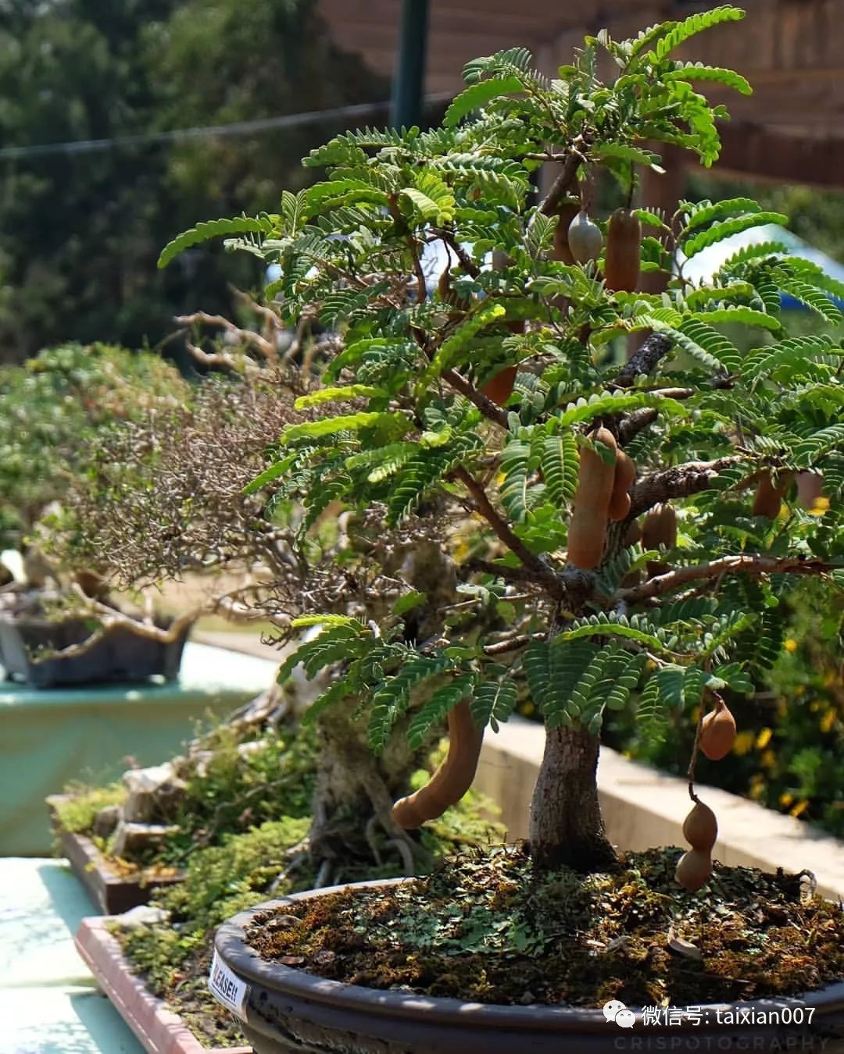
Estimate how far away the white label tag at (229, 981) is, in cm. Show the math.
Edge pixels: (215, 949), (245, 1021)
True size ~ 12.9 cm
Apparent size = sqrt((245 - 215)**2 + (1021 - 949)**2) = 78 px
Focal length ~ 1430 px
Depth = focal length * true size / apparent size = 1430 * 12.9 / 78 = 236.5 cm
